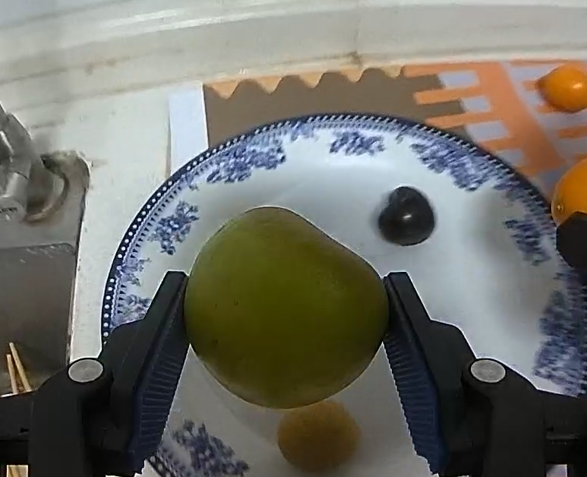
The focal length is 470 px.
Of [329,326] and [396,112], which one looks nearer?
[329,326]

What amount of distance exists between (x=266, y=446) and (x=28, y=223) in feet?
0.622

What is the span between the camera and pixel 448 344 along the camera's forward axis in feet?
0.307

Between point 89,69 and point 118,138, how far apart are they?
60 mm

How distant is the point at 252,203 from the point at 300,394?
134 mm

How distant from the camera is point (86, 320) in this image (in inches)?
7.82

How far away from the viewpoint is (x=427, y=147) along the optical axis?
24.2cm

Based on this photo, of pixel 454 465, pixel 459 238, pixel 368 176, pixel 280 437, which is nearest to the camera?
pixel 454 465

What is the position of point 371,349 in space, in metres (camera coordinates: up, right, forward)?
(-0.027, 0.018, 0.108)

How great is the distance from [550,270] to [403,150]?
0.101m

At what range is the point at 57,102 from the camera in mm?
287

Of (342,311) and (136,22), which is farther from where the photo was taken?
(136,22)

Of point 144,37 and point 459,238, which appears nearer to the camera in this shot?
point 459,238

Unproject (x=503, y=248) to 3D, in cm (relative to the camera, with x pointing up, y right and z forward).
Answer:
(-0.8, 10.0, 20.9)

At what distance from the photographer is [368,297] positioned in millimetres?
106

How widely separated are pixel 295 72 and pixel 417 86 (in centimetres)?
8.1

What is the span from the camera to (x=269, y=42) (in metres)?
0.289

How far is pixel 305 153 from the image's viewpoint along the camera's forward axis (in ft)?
0.800

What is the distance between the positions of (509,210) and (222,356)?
0.568ft

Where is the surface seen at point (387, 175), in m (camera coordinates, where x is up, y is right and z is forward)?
(0.032, 0.049, 0.238)

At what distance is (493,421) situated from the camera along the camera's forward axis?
2.76 inches

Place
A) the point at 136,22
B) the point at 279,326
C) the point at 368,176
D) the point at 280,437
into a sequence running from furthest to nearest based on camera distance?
the point at 136,22, the point at 368,176, the point at 280,437, the point at 279,326

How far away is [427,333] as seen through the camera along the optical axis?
9.8 cm
